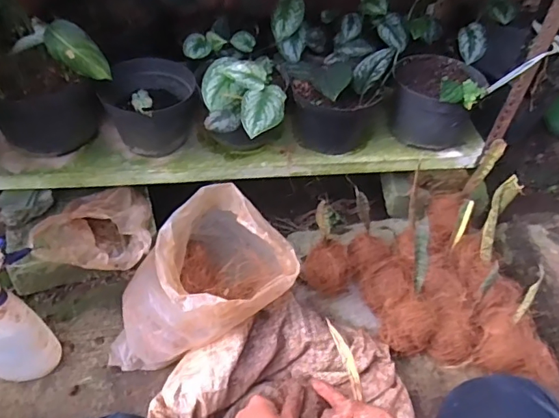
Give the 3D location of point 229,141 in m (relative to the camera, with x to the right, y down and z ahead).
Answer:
(-0.097, -0.131, 0.944)

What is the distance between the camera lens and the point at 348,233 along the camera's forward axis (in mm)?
1052

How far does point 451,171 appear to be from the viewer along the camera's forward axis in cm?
101.0

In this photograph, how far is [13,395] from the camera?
0.789 m

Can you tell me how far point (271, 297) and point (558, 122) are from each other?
106.3 cm

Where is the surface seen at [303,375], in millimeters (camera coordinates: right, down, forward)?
(38, 262, 769)

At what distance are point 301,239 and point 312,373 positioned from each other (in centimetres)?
32.4

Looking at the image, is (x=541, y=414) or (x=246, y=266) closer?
(x=541, y=414)

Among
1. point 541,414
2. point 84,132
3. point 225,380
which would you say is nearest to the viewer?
point 541,414

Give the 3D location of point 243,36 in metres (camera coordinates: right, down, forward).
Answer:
(-0.064, -0.306, 0.868)

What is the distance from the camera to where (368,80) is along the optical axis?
2.880 feet

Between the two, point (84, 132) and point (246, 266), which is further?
point (84, 132)

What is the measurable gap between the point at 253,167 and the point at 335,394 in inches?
19.15

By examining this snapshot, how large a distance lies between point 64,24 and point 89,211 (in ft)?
1.022

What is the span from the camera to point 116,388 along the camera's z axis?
2.633 feet

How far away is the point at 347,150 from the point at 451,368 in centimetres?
45.9

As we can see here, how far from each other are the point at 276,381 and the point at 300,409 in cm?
25.7

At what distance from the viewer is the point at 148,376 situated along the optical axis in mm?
802

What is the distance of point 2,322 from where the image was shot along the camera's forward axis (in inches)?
27.09

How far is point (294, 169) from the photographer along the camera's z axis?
952 mm

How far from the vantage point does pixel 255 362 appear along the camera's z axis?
0.761 metres

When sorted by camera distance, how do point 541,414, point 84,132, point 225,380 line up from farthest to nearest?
point 84,132 → point 225,380 → point 541,414

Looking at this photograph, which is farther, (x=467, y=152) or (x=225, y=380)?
(x=467, y=152)
